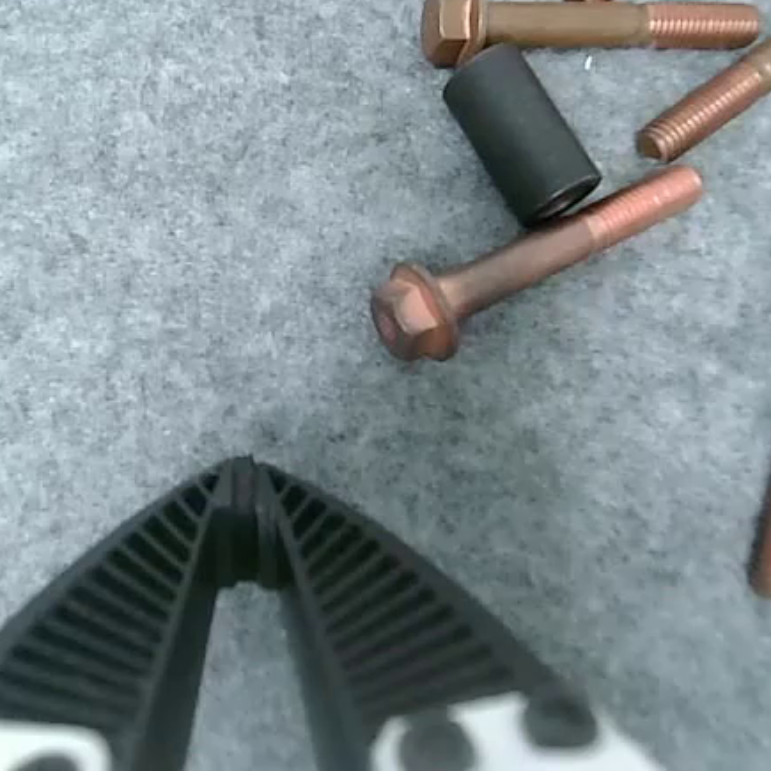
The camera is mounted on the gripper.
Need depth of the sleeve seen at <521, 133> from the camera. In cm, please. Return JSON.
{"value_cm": 15.9}

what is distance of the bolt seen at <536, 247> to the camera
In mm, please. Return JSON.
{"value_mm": 158}

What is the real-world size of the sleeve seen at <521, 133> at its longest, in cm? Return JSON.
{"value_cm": 3.6}

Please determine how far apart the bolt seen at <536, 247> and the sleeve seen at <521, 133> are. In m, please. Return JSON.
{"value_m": 0.023}

